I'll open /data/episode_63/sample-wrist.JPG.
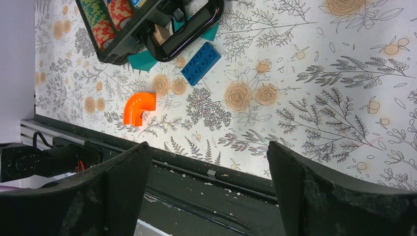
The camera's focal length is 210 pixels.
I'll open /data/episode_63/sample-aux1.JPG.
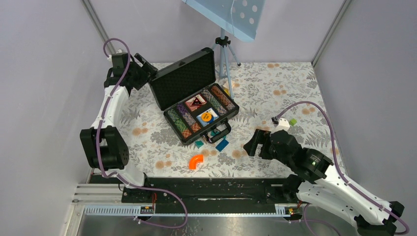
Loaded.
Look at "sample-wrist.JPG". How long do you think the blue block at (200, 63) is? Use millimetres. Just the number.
63
